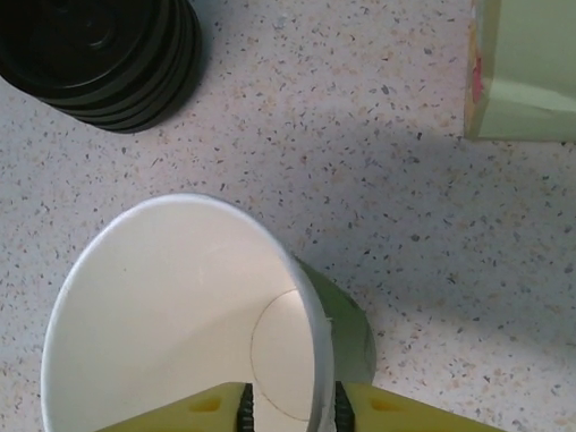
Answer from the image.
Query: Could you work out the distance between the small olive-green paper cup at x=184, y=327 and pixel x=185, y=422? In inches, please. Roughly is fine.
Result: approx 4 inches
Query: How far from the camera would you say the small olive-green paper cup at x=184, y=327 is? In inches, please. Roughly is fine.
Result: I'd say 6 inches.
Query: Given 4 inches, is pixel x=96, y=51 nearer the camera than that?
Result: no
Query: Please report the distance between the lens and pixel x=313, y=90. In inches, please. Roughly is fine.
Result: Roughly 9 inches from the viewpoint.
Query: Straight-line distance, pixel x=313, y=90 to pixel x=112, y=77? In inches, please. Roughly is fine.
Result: approx 4 inches
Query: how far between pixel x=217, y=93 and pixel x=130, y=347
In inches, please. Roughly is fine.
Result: It's about 6 inches.
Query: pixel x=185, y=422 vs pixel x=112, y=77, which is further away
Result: pixel x=112, y=77
